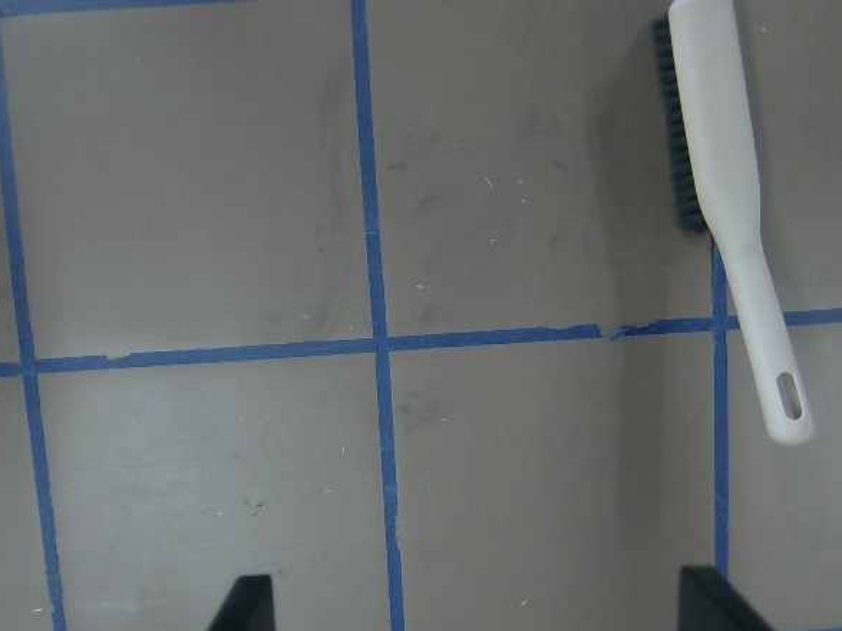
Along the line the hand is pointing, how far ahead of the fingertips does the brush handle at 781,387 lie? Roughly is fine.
Only counting the approach direction, the brush handle at 781,387 is forward of the fingertip plane by 23 cm.

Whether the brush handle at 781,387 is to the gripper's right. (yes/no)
Yes

